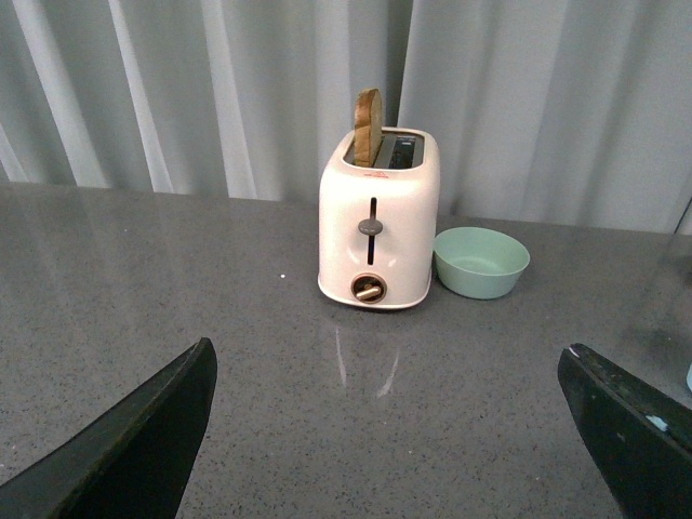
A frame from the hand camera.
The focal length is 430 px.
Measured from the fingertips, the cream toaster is 33.5 cm away.
